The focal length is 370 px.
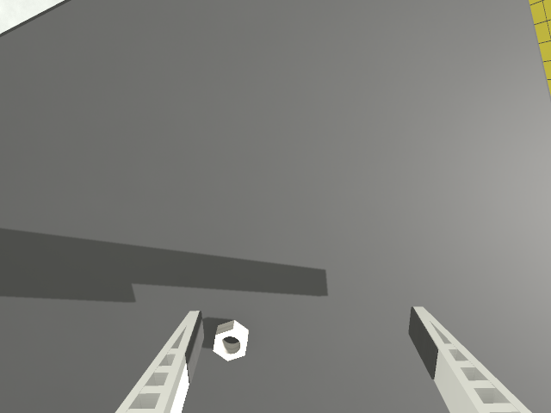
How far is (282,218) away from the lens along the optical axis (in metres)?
0.18

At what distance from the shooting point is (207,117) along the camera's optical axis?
0.535ft

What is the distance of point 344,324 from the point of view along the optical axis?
0.629 ft

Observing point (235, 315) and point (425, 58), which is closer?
point (425, 58)

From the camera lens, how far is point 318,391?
0.665ft

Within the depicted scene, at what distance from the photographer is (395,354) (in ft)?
0.65

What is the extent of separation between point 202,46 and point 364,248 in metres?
0.12

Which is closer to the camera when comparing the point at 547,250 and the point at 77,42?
the point at 77,42

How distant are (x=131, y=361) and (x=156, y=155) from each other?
11.2cm

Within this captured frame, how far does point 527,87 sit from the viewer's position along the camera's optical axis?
16.1cm

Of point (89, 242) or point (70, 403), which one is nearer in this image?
point (89, 242)

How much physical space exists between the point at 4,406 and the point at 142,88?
191 mm

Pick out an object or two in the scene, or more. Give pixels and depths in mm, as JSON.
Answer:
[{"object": "nut", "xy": [231, 348], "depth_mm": 190}]

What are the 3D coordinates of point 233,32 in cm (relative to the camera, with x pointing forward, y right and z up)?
(15.4, -1.7, 7.3)

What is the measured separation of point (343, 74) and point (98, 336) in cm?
17.7

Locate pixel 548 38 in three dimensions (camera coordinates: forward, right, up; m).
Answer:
(0.586, 0.434, 0.267)

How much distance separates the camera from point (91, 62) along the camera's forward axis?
0.16 m

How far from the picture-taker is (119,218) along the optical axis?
0.574ft
